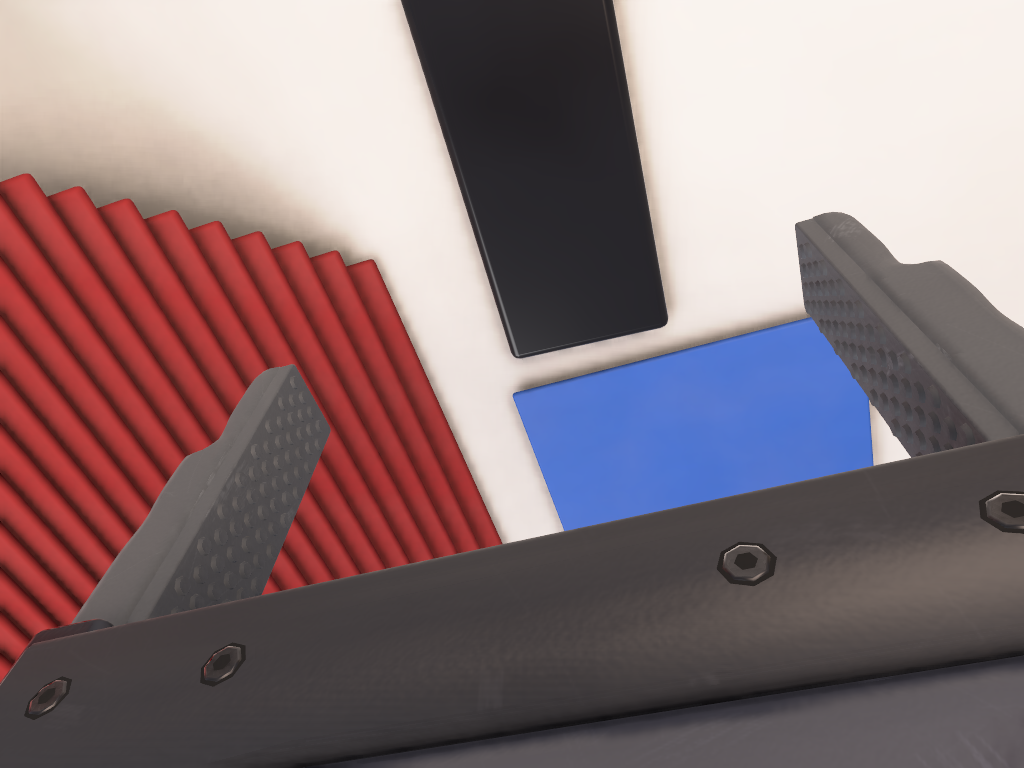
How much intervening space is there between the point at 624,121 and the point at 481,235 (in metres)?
0.067

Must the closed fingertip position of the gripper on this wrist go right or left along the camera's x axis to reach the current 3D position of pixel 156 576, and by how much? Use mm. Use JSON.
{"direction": "left", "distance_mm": 61}

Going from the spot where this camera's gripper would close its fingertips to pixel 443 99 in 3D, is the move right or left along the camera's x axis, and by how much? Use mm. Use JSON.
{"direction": "left", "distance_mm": 30}

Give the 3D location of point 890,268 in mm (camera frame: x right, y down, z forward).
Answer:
(61, -18, 113)

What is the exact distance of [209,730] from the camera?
0.063m

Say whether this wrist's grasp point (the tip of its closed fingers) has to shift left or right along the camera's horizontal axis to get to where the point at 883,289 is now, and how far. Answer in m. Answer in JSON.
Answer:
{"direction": "right", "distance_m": 0.052}

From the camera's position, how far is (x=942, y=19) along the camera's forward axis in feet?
0.775

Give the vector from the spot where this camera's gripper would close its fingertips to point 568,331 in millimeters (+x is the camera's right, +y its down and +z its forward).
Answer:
(17, -11, 139)

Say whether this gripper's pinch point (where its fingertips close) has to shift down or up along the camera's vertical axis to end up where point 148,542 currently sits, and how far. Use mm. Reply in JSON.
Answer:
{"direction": "down", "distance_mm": 36}

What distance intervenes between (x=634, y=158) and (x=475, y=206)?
0.061 meters

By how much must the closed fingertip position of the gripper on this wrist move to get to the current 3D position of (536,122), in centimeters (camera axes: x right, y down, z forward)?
(0.3, -8.2, 9.5)

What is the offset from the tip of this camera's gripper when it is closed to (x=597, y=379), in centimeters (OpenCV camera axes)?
(3.1, 0.9, 15.3)

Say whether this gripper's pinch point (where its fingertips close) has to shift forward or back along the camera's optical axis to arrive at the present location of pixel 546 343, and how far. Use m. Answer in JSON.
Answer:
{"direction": "forward", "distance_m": 0.142}

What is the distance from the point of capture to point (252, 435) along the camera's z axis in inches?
5.43

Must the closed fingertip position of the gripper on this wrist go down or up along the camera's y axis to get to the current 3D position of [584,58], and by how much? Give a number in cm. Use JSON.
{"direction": "up", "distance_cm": 9.9}

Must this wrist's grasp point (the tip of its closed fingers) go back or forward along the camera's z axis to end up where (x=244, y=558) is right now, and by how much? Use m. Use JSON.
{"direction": "back", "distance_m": 0.030}

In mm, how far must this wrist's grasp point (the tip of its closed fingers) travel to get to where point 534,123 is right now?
125

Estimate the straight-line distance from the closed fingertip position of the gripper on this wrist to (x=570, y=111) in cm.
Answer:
12.6

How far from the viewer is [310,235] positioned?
0.284 metres

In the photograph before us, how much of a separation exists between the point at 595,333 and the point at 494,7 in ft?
0.416
